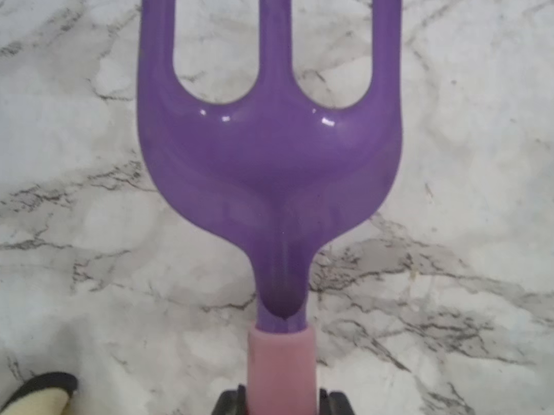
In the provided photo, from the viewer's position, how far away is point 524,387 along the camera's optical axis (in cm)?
12.5

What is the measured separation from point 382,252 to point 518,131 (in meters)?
0.07

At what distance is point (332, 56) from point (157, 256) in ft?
0.37

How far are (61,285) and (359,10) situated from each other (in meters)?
0.17

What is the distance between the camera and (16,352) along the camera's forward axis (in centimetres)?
15.0

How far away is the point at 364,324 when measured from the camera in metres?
0.13

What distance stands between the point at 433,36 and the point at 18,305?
0.21 metres

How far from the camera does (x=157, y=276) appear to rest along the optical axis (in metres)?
0.15

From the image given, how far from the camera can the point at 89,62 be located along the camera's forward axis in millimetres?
169

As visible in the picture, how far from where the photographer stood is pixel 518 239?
13.2 centimetres

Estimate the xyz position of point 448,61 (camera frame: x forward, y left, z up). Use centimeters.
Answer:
(14.6, -7.2, 5.8)

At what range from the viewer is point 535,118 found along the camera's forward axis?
5.45 inches

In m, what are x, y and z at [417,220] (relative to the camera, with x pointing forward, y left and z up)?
(0.138, -0.056, -0.005)

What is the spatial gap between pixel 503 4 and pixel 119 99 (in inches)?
6.89

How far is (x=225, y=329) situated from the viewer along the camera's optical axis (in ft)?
0.46

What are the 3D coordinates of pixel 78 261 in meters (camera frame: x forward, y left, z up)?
(0.153, 0.088, -0.023)

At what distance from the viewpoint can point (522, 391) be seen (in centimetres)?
12.5

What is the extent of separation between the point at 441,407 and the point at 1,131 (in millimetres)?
226
